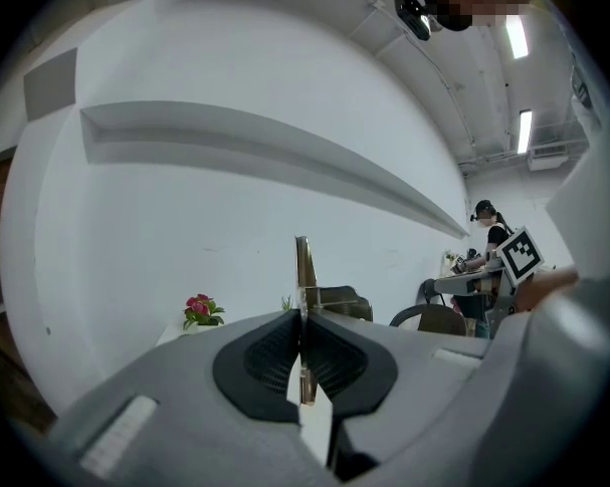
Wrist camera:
[request] i need the depth for point 406,209
[reply] 111.3 cm
[request] Estimate depth: point 372,150.
[reply] 64.1 cm
[request] What's the camera's distance to point 336,195?
[reply] 73.4 cm
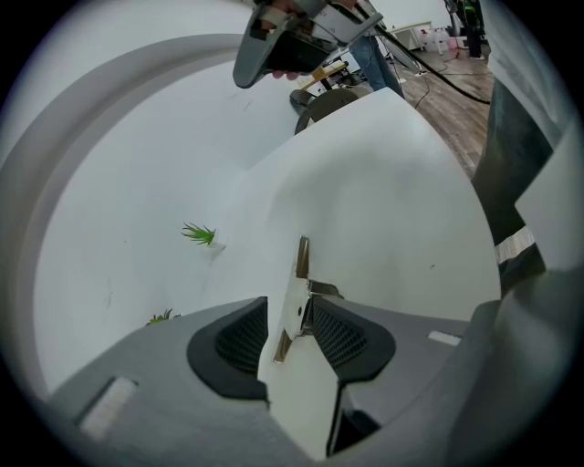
[request] i need the depth for point 387,259
[reply] 12.4 cm
[request] Estimate depth: point 238,249.
[reply] 33.4 cm
[request] What's the camera's distance to point 211,160?
[reply] 47.7 cm
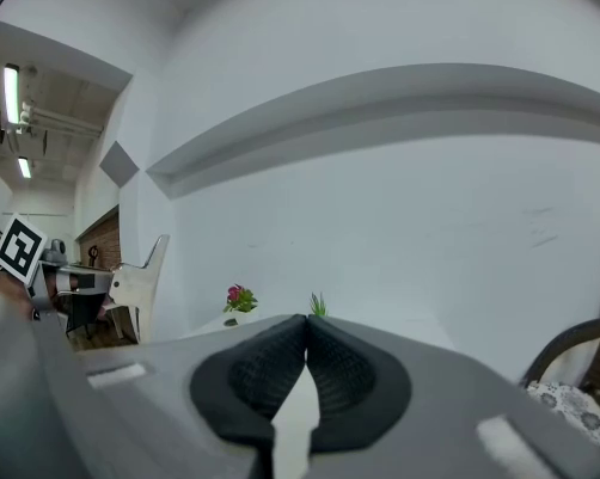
[request] i need the depth for point 191,275
[reply] 86.4 cm
[request] Estimate depth: point 152,166.
[reply] 73.9 cm
[request] What's the camera's distance to point 357,312?
[reply] 56.5 cm
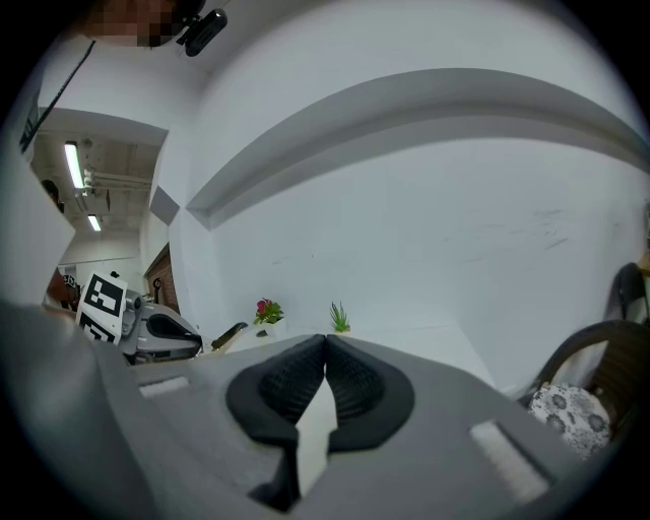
[request] i need the depth for point 376,226
[reply] 45.9 cm
[request] Estimate depth: point 447,209.
[reply] 37.0 cm
[request] What's the camera's distance to point 420,189?
[reply] 39.5 cm
